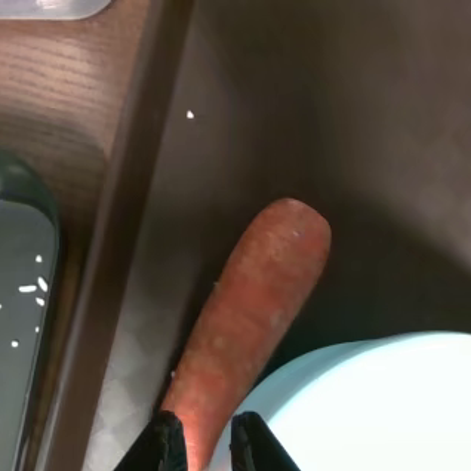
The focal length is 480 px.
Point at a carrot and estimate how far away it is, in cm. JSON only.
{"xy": [273, 271], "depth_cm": 14.3}
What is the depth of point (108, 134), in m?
0.172
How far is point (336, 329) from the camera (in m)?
0.173
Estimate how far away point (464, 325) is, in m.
0.175
